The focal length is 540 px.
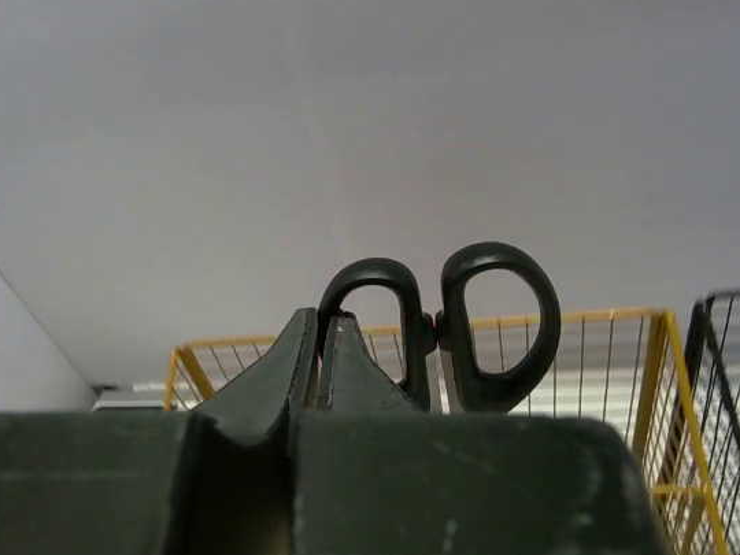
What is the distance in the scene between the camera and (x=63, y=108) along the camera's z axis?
423 millimetres

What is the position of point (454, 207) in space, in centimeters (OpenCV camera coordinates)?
(6.8, -5.7, 43.9)

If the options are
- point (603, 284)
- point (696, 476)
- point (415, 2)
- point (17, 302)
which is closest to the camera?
point (696, 476)

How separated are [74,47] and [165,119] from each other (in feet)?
0.269

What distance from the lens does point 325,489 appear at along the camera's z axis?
0.104ft

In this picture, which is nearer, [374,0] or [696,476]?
[696,476]

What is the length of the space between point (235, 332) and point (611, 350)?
37.5cm

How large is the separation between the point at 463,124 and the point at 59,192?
0.365 meters

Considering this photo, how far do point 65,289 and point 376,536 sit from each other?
0.618 m

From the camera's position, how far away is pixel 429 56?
0.367 m

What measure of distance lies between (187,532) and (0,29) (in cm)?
48.5

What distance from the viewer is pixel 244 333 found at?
56.4 centimetres

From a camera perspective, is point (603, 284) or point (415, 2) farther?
point (603, 284)

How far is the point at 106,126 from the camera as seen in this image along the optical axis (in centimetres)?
42.8

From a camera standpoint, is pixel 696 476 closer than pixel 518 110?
Yes

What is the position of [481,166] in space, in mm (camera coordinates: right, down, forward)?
(85, -85, 414)

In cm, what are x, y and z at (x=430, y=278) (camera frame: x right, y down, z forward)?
(5.4, 0.1, 48.7)

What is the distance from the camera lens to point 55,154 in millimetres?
451

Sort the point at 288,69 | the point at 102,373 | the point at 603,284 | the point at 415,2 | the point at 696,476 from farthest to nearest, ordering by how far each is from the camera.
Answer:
the point at 102,373
the point at 603,284
the point at 288,69
the point at 415,2
the point at 696,476

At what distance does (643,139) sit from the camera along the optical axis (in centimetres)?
38.6

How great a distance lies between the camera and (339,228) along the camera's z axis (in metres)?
0.465

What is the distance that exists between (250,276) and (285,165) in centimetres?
12.9

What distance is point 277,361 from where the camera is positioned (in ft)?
0.340
